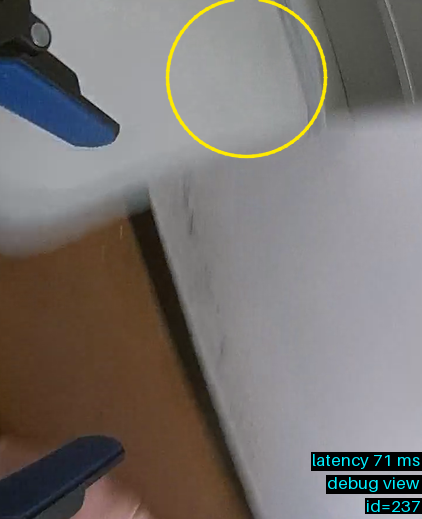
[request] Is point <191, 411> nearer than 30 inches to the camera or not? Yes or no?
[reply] No.
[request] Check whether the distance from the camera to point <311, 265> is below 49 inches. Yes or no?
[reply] Yes.
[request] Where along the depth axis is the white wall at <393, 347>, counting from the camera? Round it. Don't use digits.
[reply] Twenty-nine inches.
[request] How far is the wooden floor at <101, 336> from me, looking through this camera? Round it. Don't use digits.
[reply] Thirty-seven inches.
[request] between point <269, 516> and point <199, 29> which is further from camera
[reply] Point <269, 516>.
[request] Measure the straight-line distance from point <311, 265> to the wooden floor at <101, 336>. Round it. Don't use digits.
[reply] Twenty-three inches.
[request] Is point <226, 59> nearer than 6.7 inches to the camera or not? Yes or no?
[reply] No.
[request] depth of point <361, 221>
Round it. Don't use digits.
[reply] Twenty-six inches.
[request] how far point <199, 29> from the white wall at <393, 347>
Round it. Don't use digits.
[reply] Thirty inches.
